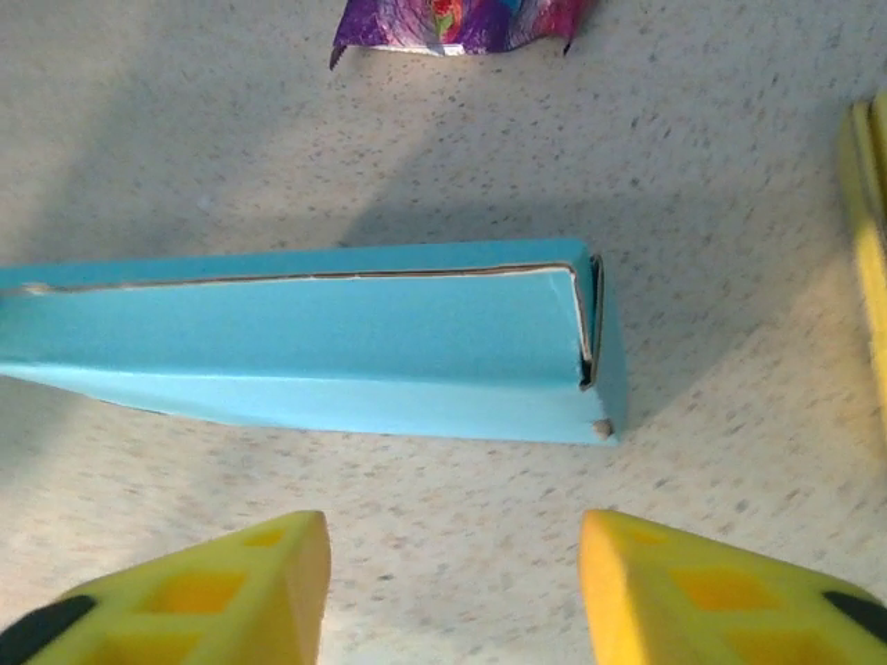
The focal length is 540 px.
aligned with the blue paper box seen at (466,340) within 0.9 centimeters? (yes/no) no
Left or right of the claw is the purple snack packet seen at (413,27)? left
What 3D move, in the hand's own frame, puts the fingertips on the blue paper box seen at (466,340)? right: 0.003 meters, up: 0.020 meters and forward: 0.036 meters
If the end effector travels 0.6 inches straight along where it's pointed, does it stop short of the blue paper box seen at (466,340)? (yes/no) yes
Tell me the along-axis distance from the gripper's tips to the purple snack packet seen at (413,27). roughly 0.263 meters
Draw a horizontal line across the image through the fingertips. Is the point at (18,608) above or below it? below
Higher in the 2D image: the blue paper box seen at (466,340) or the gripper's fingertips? the blue paper box seen at (466,340)
